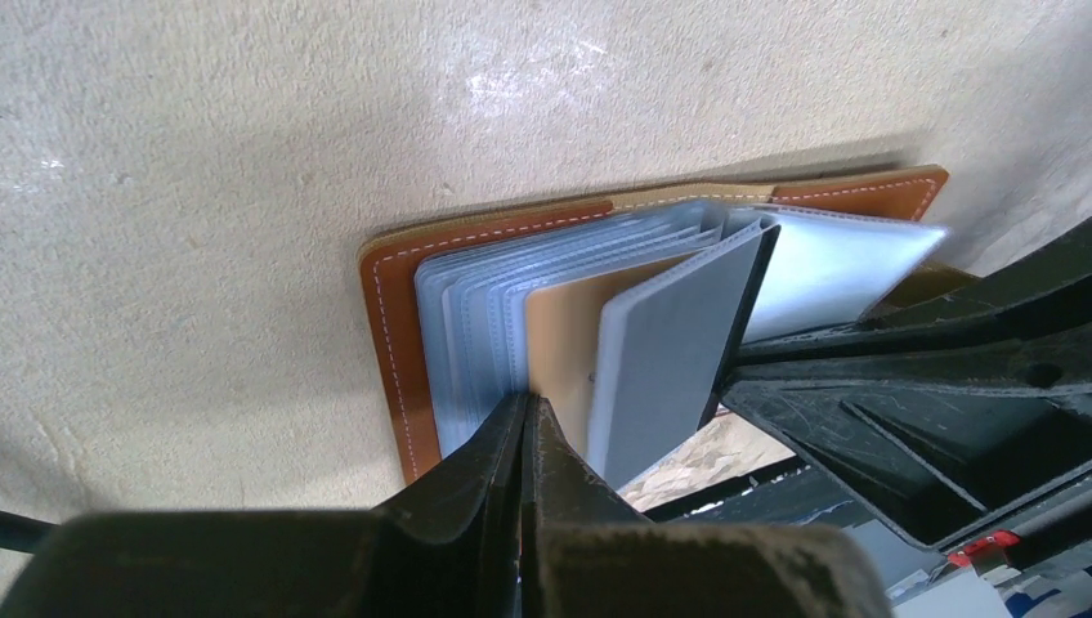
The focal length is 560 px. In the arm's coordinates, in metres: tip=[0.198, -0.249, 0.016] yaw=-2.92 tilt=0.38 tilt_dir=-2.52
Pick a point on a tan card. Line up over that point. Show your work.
Tan card: pixel (560, 341)
Spot straight below the gripper: (509, 370)
Offset right in the picture ≈ 0.009 m
Offset up in the picture ≈ 0.019 m
Picture right, in the arm's axes = (cos(yaw), sin(yaw)) = (cos(-2.92), sin(-2.92)) = (-0.976, -0.220)
Picture up, in the arm's axes = (-sin(yaw), cos(yaw)) = (0.220, -0.976)
Move = offset right × picture right + offset up × picture up = 0.009 × (-0.976, -0.220) + 0.019 × (0.220, -0.976) = (-0.005, -0.021) m
New position = tip + move = (0.198, -0.249) + (-0.005, -0.021) = (0.193, -0.270) m
Distance to move = √((-0.005)² + (-0.021)²) = 0.022 m
Already lined up (within 0.02 m)? 0.022 ≥ 0.02, so no
